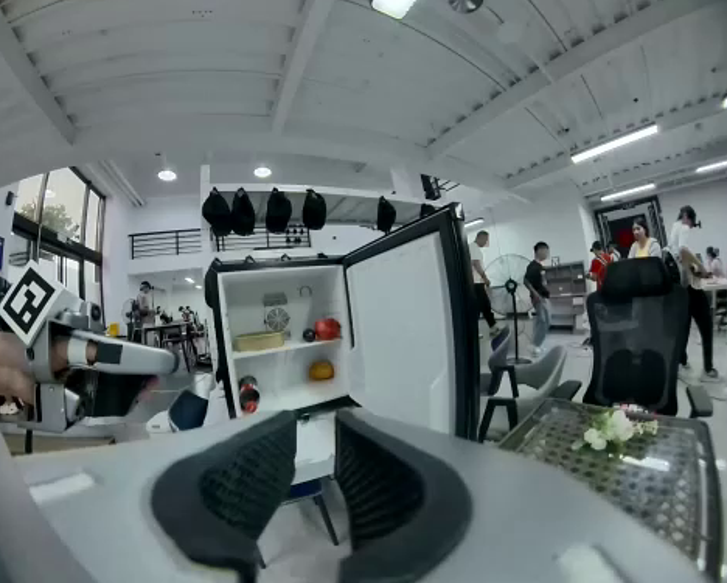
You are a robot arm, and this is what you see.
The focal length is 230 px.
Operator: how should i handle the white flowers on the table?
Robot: gently, without squashing the petals
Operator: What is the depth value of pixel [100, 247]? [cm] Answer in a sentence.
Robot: The range from the camera to pixel [100, 247] is 315 cm.
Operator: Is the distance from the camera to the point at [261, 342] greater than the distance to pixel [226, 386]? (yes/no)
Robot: yes
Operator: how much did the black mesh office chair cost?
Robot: can't tell the price of the chair from a photo.
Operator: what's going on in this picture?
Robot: a robot gripper is in front of an open fridge-like cabinet with a few items inside, in a big white room with people, chairs and a fan in the background.
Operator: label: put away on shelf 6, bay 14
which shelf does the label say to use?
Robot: shelf 6
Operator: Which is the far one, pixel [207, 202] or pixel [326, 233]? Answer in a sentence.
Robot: From the camera's viewpoint, the farther of pixel [207, 202] and pixel [326, 233] is pixel [326, 233].
